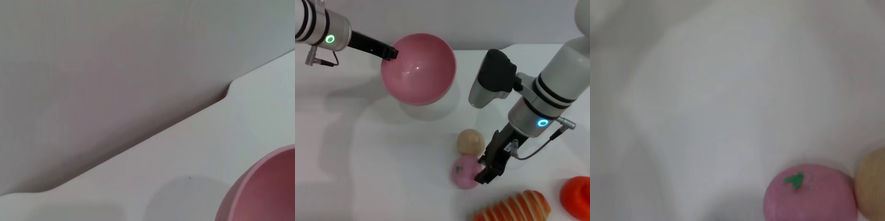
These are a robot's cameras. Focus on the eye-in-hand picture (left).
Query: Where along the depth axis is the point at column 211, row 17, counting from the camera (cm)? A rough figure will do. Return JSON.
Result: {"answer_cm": 34}
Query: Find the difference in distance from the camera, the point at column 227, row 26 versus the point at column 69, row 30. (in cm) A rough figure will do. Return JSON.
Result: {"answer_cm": 14}
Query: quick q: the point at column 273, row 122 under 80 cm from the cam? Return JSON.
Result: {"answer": true}
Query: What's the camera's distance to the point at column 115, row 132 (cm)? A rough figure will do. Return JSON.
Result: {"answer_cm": 39}
